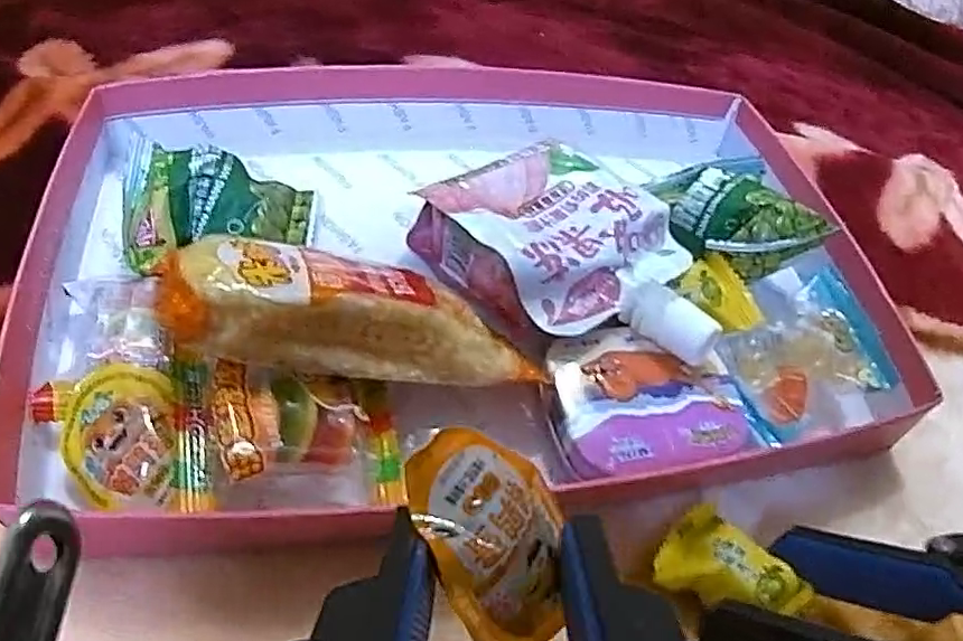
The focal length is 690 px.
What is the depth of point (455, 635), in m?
0.158
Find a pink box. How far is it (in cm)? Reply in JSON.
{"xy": [353, 133], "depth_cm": 26.1}
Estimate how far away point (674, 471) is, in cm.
16.1
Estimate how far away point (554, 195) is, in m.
0.218
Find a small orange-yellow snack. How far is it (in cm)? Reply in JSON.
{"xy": [272, 304], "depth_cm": 15.1}
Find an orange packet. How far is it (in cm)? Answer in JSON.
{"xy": [484, 507], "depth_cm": 11.4}
